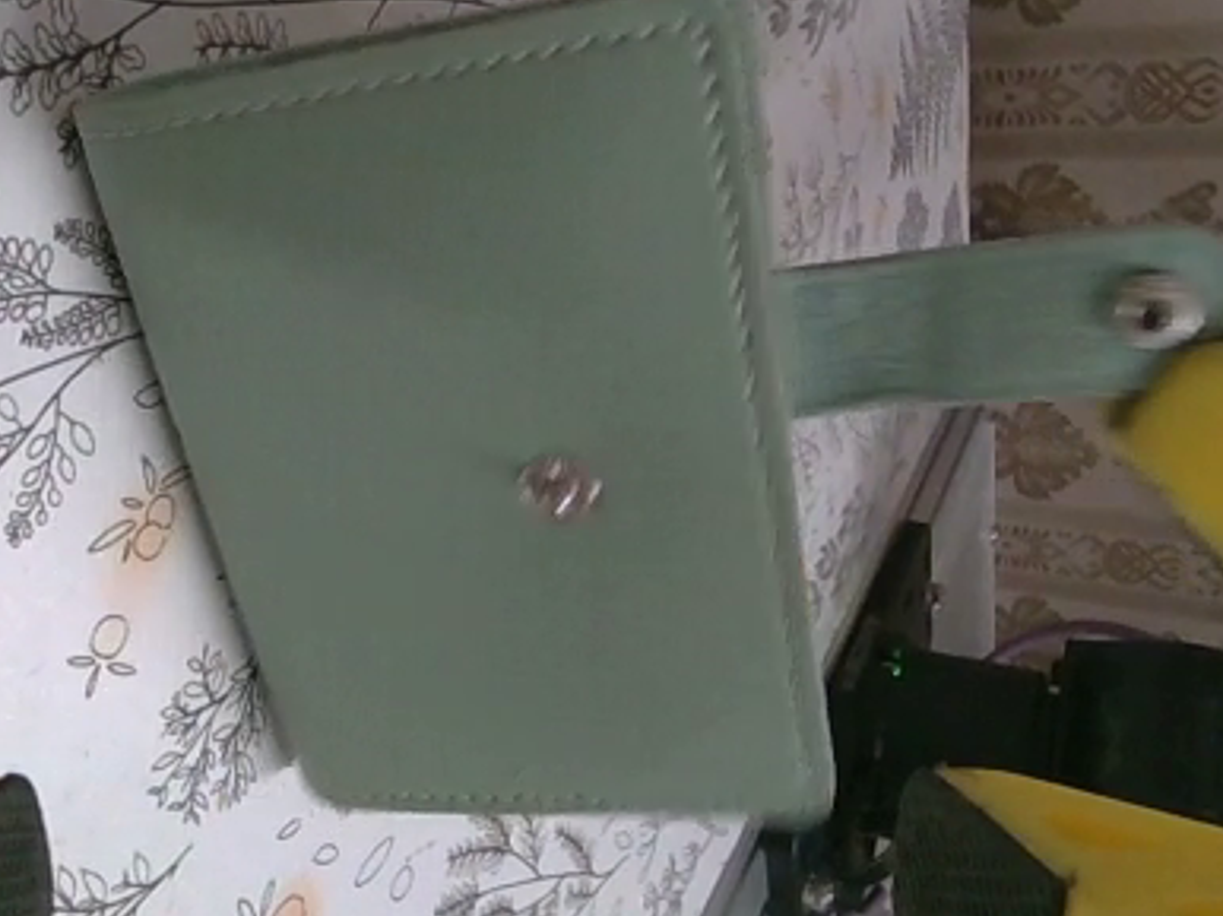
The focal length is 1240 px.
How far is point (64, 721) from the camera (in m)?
0.15
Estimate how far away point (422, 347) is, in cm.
14.1
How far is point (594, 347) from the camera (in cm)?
13.5
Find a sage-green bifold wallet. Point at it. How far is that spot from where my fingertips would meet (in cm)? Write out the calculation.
Where the fingertips would meet: pixel (471, 831), depth: about 9.4 cm
Sage-green bifold wallet: pixel (461, 305), depth: about 13.7 cm
Ahead = object depth - fingertip depth = 13.7 - 9.4 = 4.3 cm
Right of the fingertips: about 0.0 cm
Down from the fingertips: about -4.2 cm
Total distance = sqrt(ahead^2 + right^2 + down^2) = sqrt(4.3^2 + 0.0^2 + (-4.2)^2) = 6.0 cm
